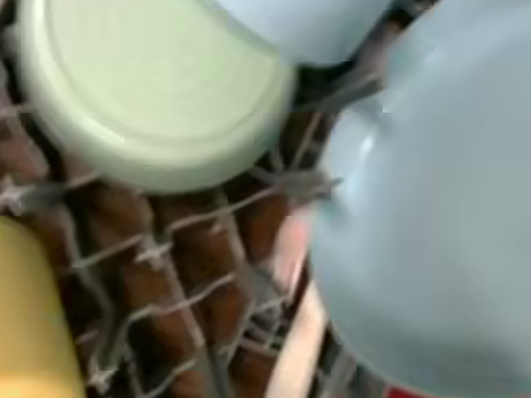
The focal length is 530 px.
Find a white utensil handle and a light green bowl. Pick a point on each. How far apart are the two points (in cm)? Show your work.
White utensil handle: at (289, 385), depth ~ 27.8 cm
Light green bowl: at (160, 94), depth ~ 19.2 cm
Offset across the image ~ 13.6 cm
Depth offset = 27.8 - 19.2 = 8.6 cm
Total distance = sqrt(offset across the image**2 + depth offset**2) = sqrt(13.6**2 + 8.6**2) = 16.1 cm
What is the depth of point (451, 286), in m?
0.220
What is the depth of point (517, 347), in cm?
18.7
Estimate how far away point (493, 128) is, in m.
0.228
